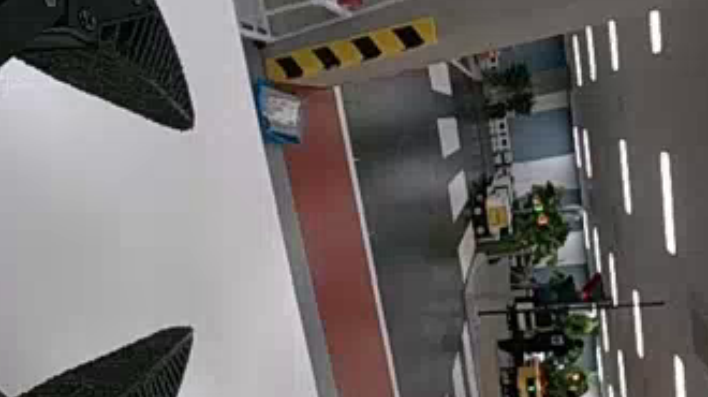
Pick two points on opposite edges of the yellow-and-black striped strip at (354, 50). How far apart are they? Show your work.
Real span ≈ 78.3 cm
Edges: (267, 72), (433, 31)
Span in pixels = √((433 − 267)² + (72 − 31)²) = 171 px
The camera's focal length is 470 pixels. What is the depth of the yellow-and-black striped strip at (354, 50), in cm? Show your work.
Distance from the camera = focal length × real span ÷ span in pixels = 470 × 78.3 ÷ 171 = 215.2 cm
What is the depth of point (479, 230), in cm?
879.5
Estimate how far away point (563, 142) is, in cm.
1150.5
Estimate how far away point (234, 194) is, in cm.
46.4
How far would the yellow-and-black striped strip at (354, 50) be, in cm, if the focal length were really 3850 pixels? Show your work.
Distance from the camera = focal length × real span ÷ span in pixels = 3850 × 78.3 ÷ 171 = 1762.9 cm
